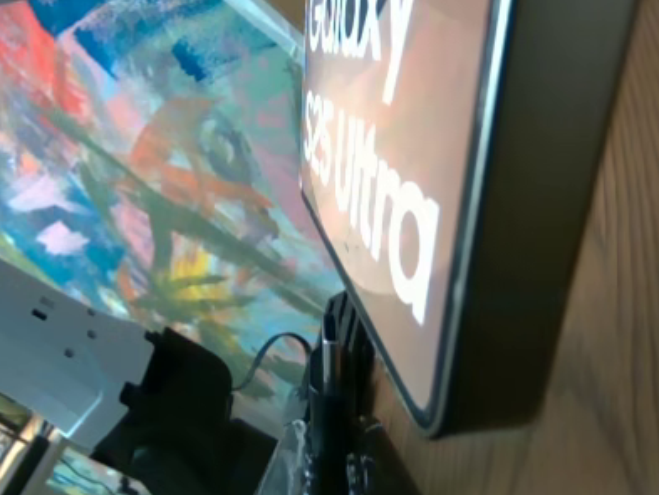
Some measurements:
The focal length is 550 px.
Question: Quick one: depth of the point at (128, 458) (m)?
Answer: roughly 0.304m

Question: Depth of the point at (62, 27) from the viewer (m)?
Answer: roughly 0.840m

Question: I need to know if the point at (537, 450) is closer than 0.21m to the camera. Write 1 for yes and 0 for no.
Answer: 0

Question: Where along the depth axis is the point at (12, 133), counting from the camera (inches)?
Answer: roughly 40.8in

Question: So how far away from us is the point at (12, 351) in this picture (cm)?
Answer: roughly 27.7cm

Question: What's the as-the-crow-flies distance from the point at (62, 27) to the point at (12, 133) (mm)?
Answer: roughly 303mm

